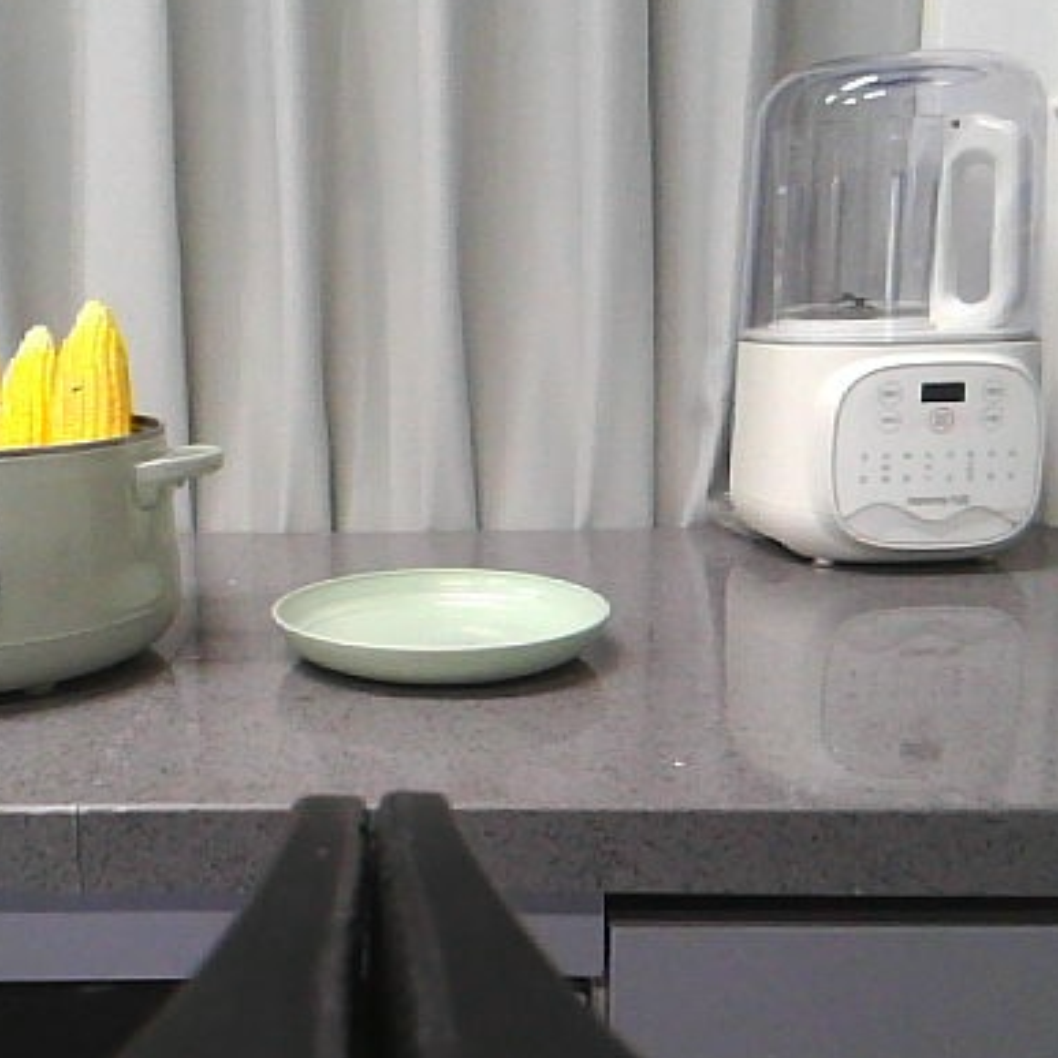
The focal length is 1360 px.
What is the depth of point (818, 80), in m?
1.004
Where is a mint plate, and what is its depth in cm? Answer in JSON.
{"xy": [444, 621], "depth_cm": 82.3}
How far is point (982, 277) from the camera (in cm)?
98.2
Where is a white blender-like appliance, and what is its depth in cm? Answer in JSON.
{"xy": [887, 326], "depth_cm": 97.7}
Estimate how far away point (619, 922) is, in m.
0.590
